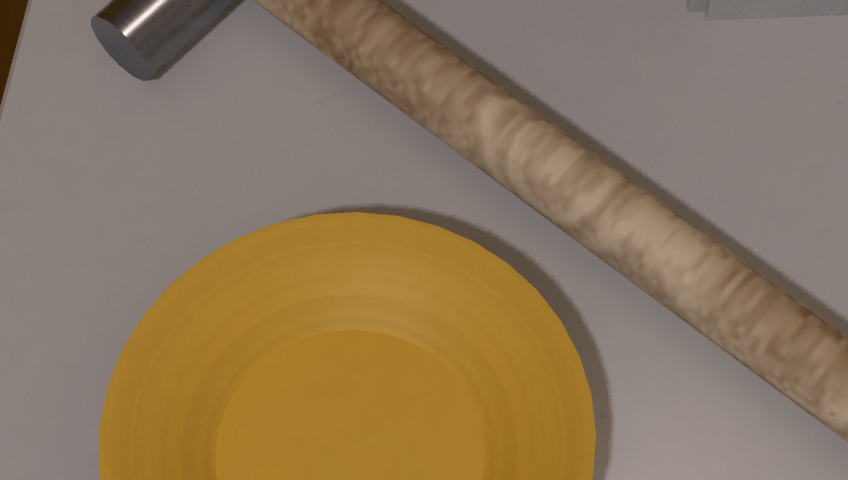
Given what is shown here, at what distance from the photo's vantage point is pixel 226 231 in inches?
23.55

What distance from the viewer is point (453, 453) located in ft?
1.83

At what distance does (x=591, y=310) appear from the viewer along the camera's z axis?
58.4 cm

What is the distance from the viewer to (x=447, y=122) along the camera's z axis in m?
0.59

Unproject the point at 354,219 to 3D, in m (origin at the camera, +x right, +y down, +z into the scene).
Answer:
(-0.021, -0.006, 0.576)

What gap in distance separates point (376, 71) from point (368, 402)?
0.11m

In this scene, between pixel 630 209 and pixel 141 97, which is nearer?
pixel 630 209

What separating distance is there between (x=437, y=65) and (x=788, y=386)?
0.480 ft

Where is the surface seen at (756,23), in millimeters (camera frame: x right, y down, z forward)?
(110, -72, 632)

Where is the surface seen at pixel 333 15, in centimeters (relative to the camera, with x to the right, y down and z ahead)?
(-2.9, -7.1, 60.7)

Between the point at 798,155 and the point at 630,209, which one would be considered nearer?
the point at 630,209

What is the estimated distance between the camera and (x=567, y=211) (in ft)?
1.90

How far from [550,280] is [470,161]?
4.5cm

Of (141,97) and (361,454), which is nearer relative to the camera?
(361,454)

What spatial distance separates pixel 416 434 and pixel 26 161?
0.517ft

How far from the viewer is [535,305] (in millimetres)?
562

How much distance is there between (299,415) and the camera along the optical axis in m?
0.56

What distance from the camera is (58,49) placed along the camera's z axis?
63.1 centimetres

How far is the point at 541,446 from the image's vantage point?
54.9 centimetres

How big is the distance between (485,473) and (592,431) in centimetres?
3.5

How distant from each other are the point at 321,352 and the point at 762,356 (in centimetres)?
13.1
